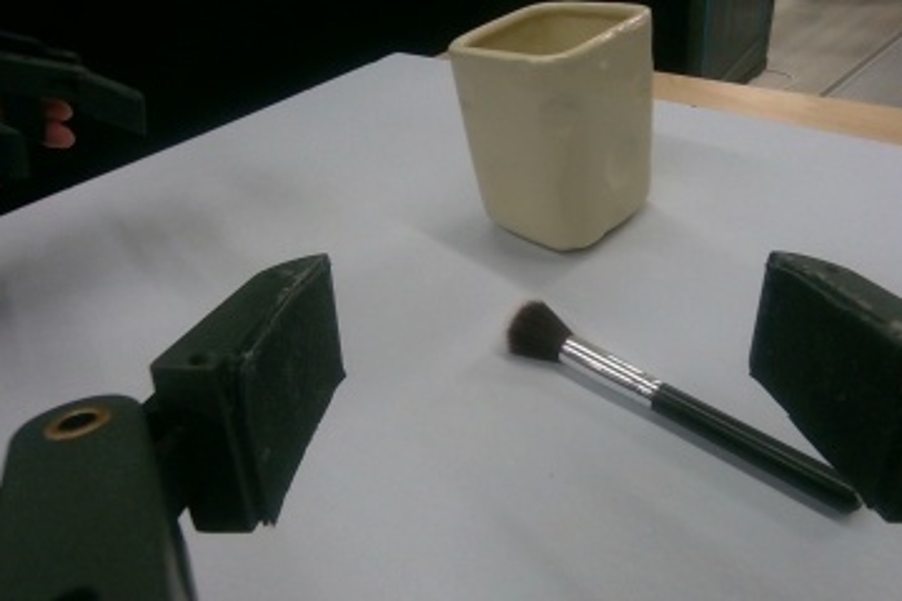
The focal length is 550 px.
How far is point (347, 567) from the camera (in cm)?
18.7
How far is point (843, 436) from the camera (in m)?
0.081
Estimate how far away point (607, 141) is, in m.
0.266
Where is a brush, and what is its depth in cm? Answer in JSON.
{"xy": [662, 396], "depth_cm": 20.8}
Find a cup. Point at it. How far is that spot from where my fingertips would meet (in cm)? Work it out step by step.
Where the fingertips would meet: at (550, 332), depth ≈ 11.2 cm
Cup: at (559, 118), depth ≈ 24.7 cm
Ahead = object depth − fingertip depth = 24.7 − 11.2 = 13.5 cm
Right of the fingertips ≈ 1.5 cm
Down from the fingertips ≈ -8.9 cm
Straight-line distance = √(ahead² + right² + down²) = √(13.5² + 1.5² + (-8.9)²) = 16.2 cm
